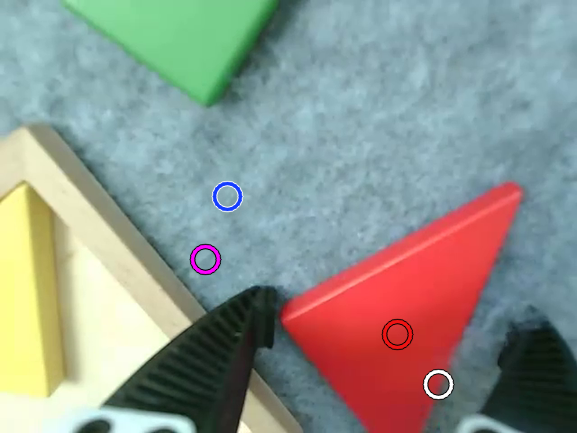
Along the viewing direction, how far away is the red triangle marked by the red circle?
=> 4 in
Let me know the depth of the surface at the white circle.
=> 5 in
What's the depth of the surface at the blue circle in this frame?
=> 4 in
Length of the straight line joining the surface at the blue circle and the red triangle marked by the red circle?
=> 2 in
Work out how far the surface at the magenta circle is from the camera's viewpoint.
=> 5 in
